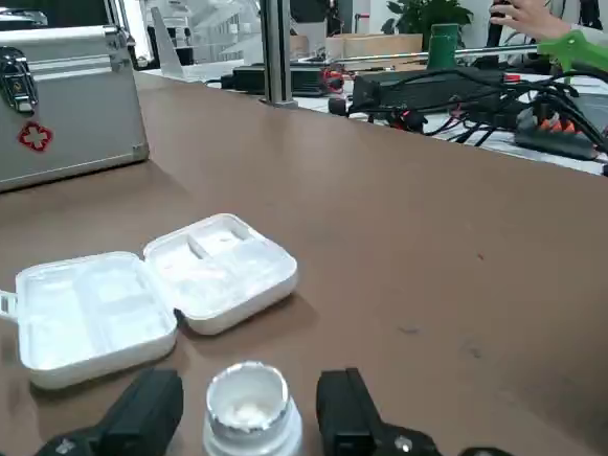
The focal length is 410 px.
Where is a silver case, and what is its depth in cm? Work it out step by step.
Location: (81, 70)
Endpoints: (35, 30), (43, 181)
Apparent size = √((43 − 35)² + (181 − 30)²) = 151 px
Actual size ≈ 15.7 cm
Depth = focal length × actual size / apparent size = 410 × 15.7 / 151 = 42.6 cm
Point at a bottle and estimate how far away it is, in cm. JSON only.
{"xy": [253, 428], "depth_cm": 12.0}
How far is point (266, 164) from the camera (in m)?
0.492
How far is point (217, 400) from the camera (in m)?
0.130
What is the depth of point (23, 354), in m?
0.188
